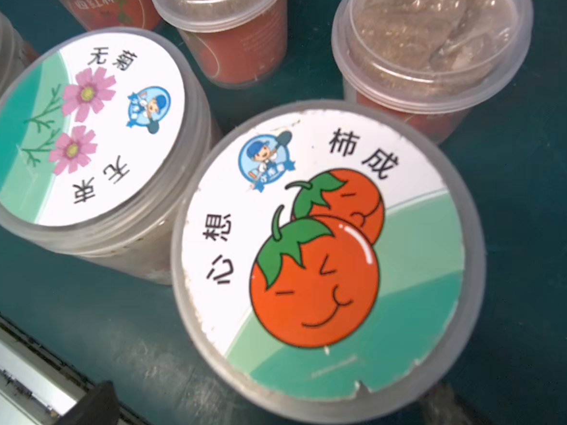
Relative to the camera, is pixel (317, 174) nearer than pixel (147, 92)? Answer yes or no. yes
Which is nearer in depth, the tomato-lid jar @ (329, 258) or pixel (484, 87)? the tomato-lid jar @ (329, 258)
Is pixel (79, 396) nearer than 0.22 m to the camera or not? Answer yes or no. yes
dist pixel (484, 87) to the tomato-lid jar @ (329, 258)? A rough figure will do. 0.11 m
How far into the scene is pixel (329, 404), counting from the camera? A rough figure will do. 0.08 m
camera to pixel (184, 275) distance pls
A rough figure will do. 0.09 m
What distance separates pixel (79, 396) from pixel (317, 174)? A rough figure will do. 0.17 m
